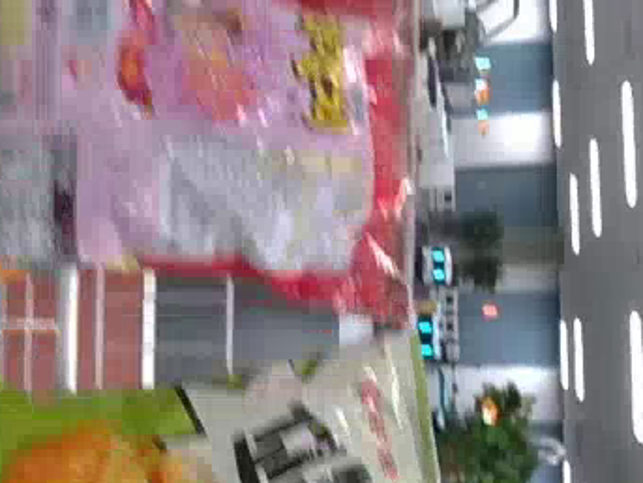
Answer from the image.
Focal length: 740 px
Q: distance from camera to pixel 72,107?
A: Depth: 11.9 in.
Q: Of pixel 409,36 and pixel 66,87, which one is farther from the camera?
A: That would be pixel 409,36.
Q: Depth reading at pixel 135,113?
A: That's 12.1 in.
